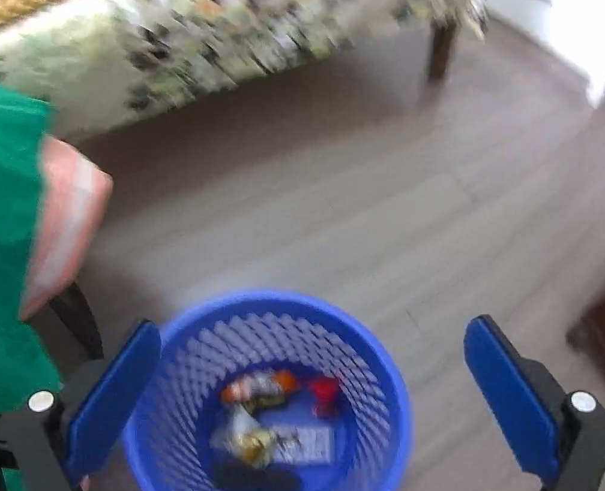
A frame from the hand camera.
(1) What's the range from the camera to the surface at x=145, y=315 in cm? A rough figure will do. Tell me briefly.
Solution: I'd estimate 61 centimeters.
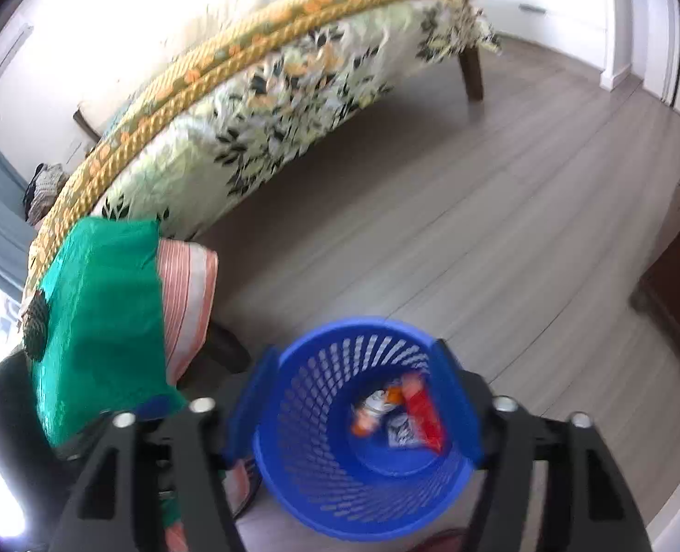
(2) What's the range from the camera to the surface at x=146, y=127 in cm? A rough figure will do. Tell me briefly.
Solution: I'd estimate 44 centimeters.
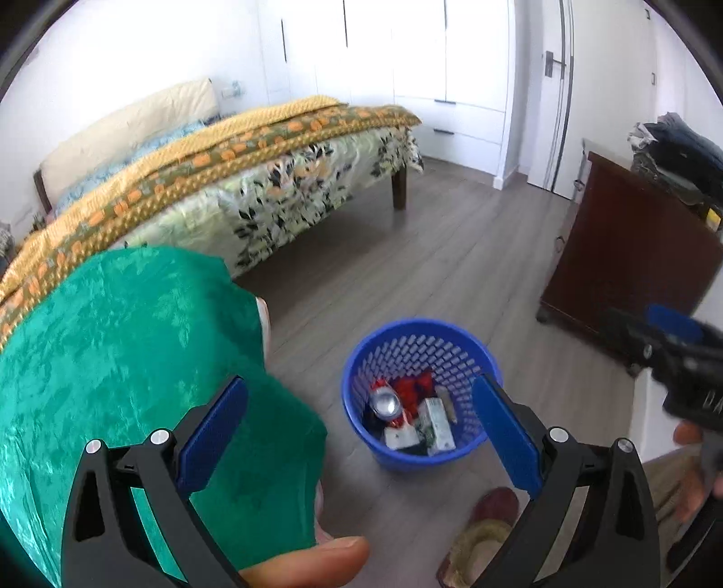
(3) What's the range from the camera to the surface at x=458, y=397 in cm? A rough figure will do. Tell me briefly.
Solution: I'd estimate 54 centimeters.
